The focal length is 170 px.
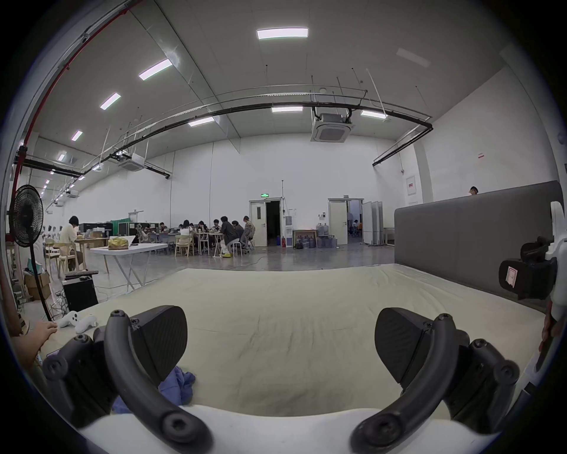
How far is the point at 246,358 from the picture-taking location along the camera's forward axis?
0.372 metres

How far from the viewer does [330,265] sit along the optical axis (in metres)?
3.804

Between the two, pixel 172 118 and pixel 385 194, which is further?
pixel 385 194

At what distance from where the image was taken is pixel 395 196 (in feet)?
23.948

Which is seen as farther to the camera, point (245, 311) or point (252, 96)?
point (252, 96)

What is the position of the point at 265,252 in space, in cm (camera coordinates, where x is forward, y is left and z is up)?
(587.1, 64.4, -88.4)

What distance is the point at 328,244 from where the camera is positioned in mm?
6545

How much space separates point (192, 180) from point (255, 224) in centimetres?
404.2

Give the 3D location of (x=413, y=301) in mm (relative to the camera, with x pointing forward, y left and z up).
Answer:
(573, -601, -342)

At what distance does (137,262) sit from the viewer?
3524 millimetres

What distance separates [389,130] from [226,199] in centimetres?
864.7

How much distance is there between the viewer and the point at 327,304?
71.0 centimetres

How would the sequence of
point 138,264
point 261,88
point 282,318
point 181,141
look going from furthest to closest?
point 181,141 > point 261,88 > point 138,264 > point 282,318

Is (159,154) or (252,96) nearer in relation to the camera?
(252,96)

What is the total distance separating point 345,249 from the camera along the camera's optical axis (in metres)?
6.072

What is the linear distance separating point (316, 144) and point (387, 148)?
400.2 centimetres

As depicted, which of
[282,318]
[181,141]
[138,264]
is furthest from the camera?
[181,141]

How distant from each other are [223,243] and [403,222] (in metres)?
4.642

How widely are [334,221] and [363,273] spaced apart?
6.548 meters

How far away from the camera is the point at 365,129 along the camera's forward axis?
6571 mm

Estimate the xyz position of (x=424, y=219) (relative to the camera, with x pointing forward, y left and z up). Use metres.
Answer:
(0.930, -1.014, 0.061)

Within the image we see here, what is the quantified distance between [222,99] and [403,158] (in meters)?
8.837

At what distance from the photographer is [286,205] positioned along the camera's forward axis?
24.382 ft
